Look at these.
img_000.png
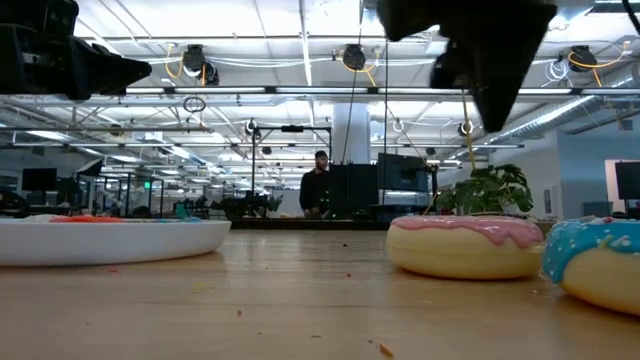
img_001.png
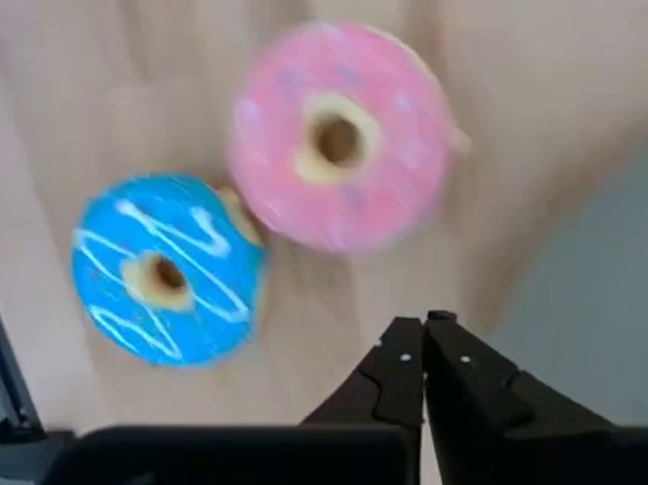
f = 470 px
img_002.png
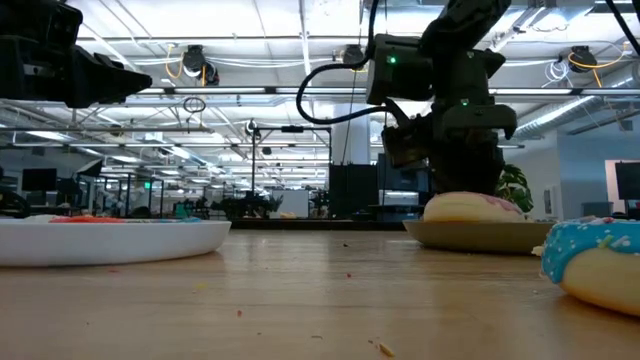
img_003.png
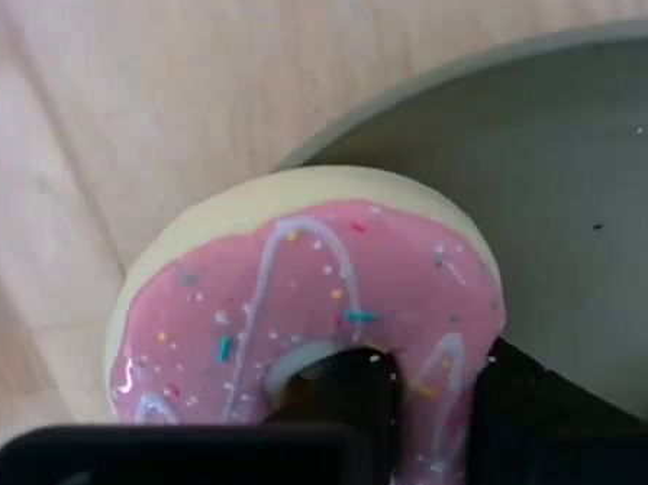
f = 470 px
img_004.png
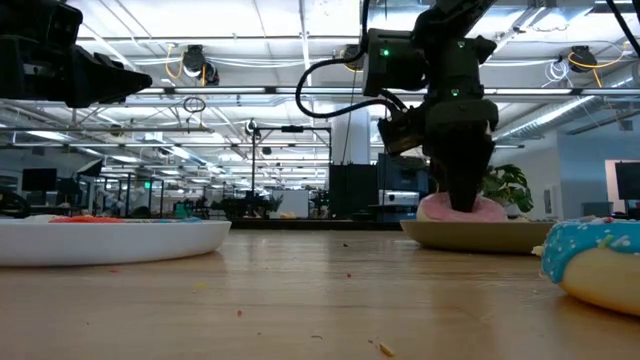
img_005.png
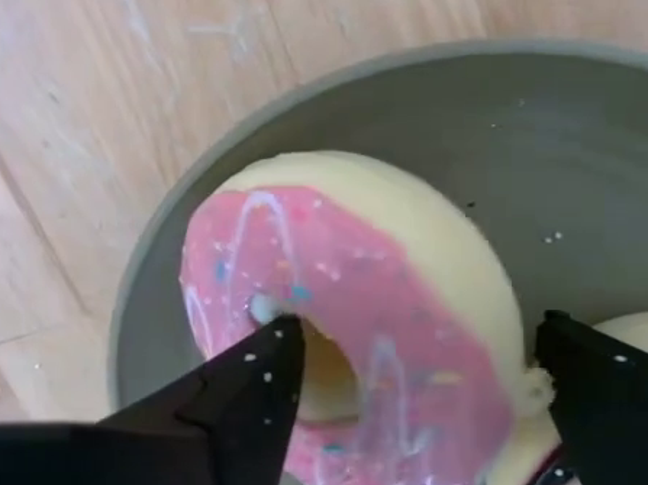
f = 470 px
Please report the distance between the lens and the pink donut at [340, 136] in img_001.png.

Somewhere near 17.4 cm.

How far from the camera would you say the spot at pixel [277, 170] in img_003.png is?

Around 11.7 cm.

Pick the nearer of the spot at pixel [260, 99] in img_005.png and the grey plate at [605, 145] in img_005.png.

The grey plate at [605, 145] in img_005.png is the nearer one.

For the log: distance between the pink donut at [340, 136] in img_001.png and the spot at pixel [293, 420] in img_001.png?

My estimate is 14.9 cm.

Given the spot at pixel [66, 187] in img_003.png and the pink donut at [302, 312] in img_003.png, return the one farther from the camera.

Farther: the spot at pixel [66, 187] in img_003.png

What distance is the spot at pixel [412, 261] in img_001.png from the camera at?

The depth is 20.2 cm.

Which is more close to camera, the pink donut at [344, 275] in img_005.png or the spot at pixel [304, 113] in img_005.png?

The pink donut at [344, 275] in img_005.png is nearer.

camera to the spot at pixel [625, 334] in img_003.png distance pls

It's roughly 9.8 cm from the lens.

